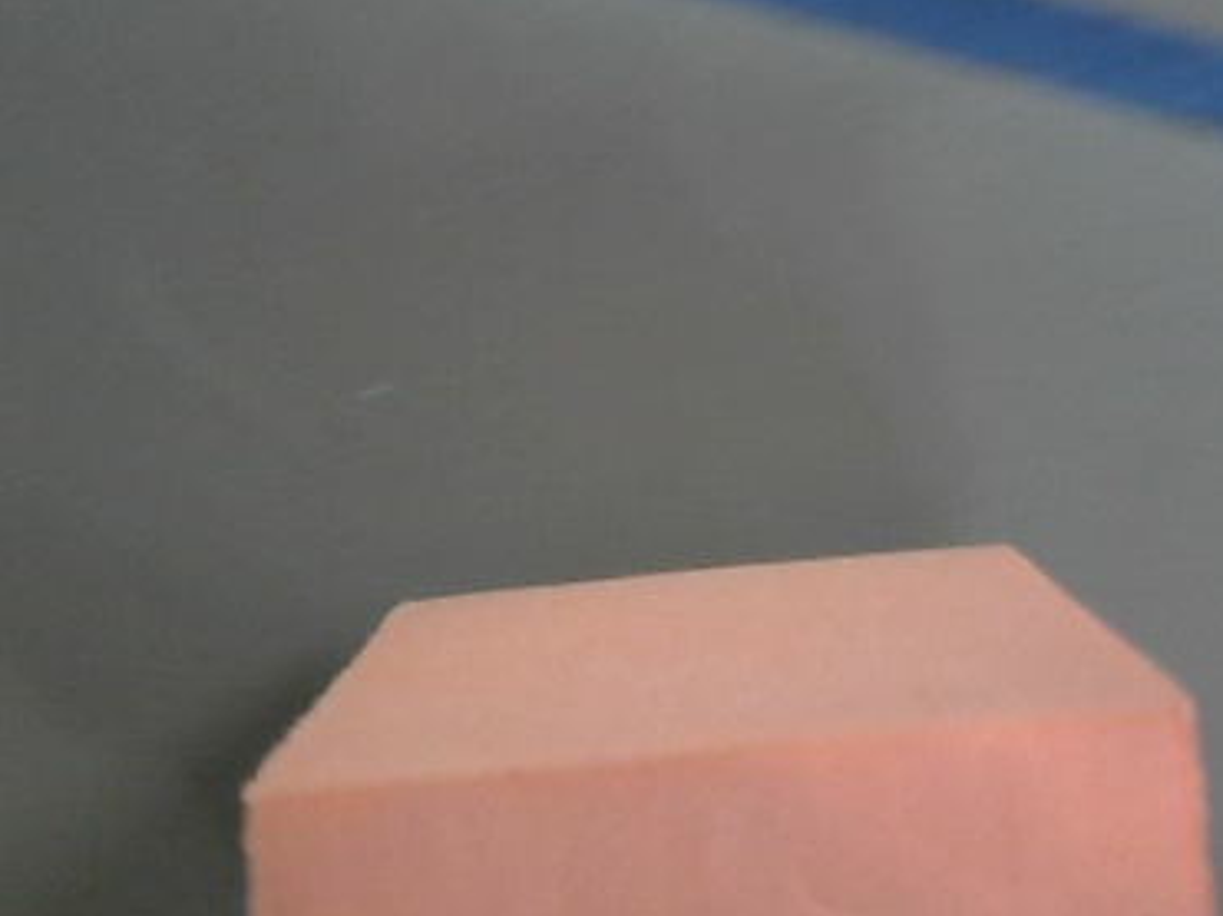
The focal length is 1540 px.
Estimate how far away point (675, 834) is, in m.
0.101
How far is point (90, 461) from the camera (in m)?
0.174
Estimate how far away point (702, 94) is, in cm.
17.1
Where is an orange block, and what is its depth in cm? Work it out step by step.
Location: (834, 831)
Edges: (249, 826), (1204, 826)
Span in pixels = 1204 - 249 = 955 px
Physical span ≈ 6.3 cm
Depth = focal length · physical span / span in pixels = 1540 · 6.3 / 955 = 10.2 cm
